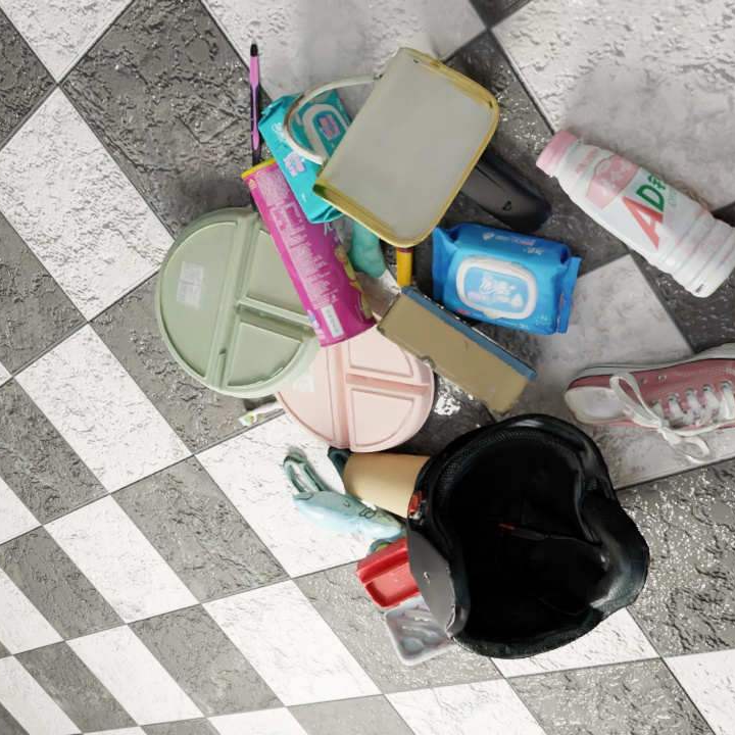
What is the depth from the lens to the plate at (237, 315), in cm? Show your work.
Edge pixels: (192, 223), (271, 395)
True size parallel to the image plane ~ 22.5 cm
Size in the image = sqrt((271 - 192)**2 + (395 - 223)**2) = 189 px
Focal length ~ 940 px
Depth = focal length * true size / size in the image = 940 * 22.5 / 189 = 111.9 cm
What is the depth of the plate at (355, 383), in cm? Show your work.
Edge pixels: (405, 351), (319, 439)
True size parallel to the image plane ~ 15.0 cm
Size in the image = sqrt((405 - 319)**2 + (439 - 351)**2) = 123 px
Depth = focal length * true size / size in the image = 940 * 15.0 / 123 = 114.6 cm
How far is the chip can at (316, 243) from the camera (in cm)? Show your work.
Edge pixels: (268, 159), (351, 338)
True size parallel to the image plane ~ 21.6 cm
Size in the image = sqrt((351 - 268)**2 + (338 - 159)**2) = 197 px
Depth = focal length * true size / size in the image = 940 * 21.6 / 197 = 103.1 cm
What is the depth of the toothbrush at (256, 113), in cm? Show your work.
Edge pixels: (253, 42), (257, 164)
True size parallel to the image plane ~ 13.4 cm
Size in the image = sqrt((257 - 253)**2 + (164 - 42)**2) = 122 px
Depth = focal length * true size / size in the image = 940 * 13.4 / 122 = 103.2 cm
